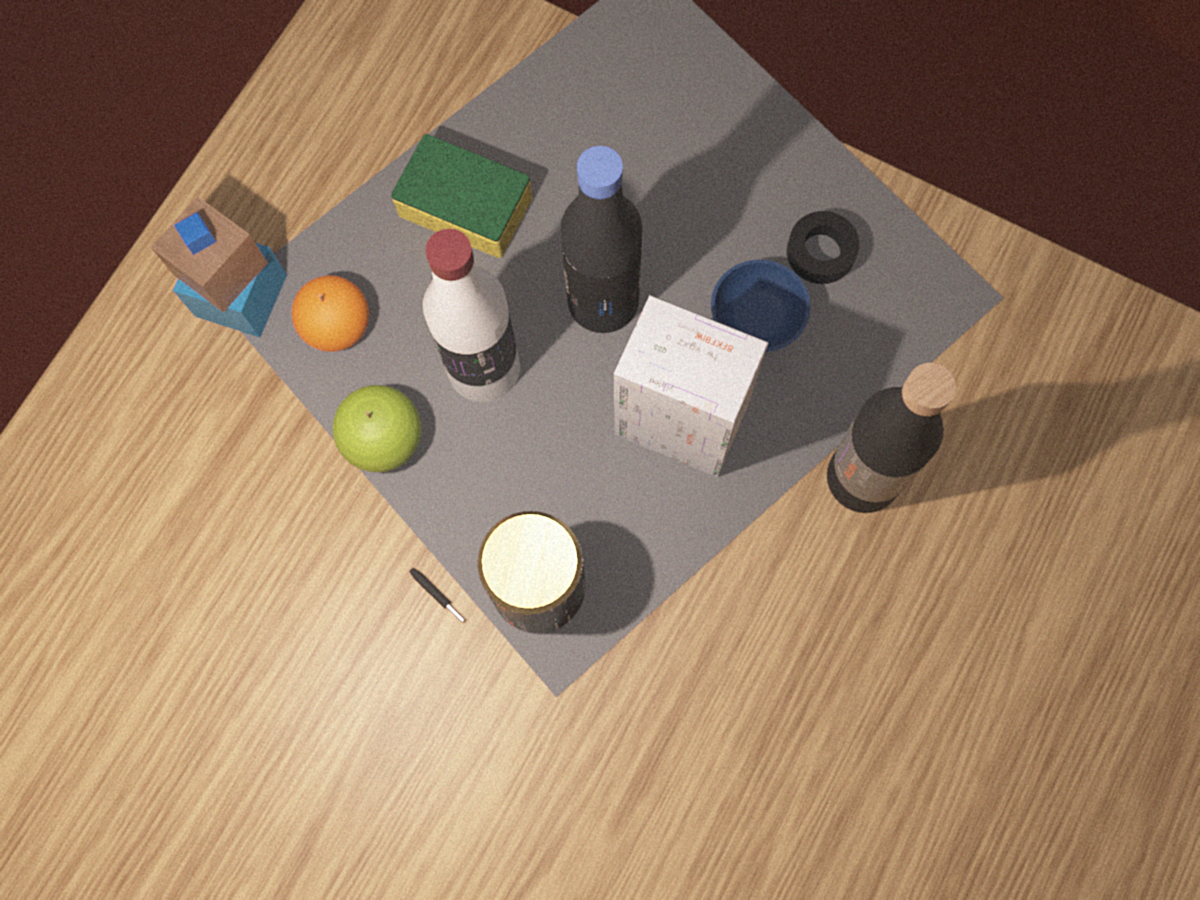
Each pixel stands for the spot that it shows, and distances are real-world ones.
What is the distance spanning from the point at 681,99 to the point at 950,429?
36.8cm

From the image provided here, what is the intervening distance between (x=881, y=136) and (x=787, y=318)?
121.6cm

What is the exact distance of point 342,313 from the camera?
40.08 inches

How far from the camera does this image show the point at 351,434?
3.228 ft

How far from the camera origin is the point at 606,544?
1019 millimetres

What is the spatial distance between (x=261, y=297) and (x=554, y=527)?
32.9 centimetres

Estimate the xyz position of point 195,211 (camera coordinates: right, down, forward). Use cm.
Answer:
(-30.7, -18.1, 97.8)

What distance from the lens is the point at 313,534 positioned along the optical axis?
102.5cm

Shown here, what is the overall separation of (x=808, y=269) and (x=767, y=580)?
0.258 metres

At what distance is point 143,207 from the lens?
84.26 inches

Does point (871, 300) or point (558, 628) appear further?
point (871, 300)

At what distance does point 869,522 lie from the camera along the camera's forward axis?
1.022 meters

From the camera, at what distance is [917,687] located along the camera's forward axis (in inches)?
38.86

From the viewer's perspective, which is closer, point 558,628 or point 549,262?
point 558,628

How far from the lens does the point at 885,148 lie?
2152 mm

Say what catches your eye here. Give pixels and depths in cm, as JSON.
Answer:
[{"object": "bowl", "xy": [762, 302], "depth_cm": 106.8}, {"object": "sponge", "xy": [462, 194], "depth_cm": 105.9}]

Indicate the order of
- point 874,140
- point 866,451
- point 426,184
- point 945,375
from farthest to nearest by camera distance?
point 874,140 > point 426,184 > point 866,451 > point 945,375

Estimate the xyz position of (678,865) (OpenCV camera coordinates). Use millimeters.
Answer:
(58, 308, 954)
